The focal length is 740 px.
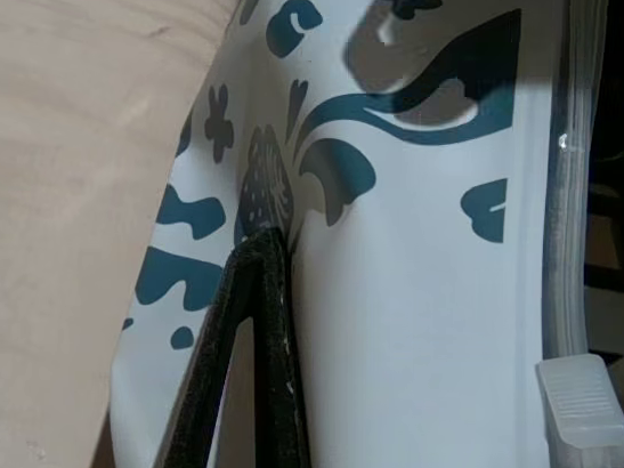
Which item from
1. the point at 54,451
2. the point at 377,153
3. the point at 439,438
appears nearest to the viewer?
the point at 439,438

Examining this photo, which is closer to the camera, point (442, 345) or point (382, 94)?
point (442, 345)

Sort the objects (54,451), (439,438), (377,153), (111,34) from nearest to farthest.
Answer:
(439,438) < (377,153) < (54,451) < (111,34)

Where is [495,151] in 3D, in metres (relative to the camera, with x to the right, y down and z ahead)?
(0.024, -0.011, 0.103)

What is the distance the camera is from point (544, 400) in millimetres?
82

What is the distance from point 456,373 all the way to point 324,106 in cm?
4.6

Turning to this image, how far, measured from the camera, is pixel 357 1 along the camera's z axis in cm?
12.6

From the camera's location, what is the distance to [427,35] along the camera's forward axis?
11.8cm

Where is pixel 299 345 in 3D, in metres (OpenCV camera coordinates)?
(-0.002, 0.013, 0.090)

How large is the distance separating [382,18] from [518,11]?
0.020m

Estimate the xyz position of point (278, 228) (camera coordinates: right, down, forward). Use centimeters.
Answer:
(-0.5, -0.1, 11.1)

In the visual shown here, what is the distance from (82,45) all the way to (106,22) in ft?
0.055

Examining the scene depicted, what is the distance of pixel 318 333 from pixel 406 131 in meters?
0.034

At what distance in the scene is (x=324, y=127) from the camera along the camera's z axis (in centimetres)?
10.7

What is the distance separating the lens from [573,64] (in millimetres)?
109

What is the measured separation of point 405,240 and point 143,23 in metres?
0.224

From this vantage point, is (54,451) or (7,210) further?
(7,210)

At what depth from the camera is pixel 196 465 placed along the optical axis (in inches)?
3.08

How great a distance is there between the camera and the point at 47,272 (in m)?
0.214

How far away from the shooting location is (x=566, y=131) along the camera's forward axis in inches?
4.12

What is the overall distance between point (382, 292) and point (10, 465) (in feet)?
0.443

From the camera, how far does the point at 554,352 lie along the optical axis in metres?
0.086
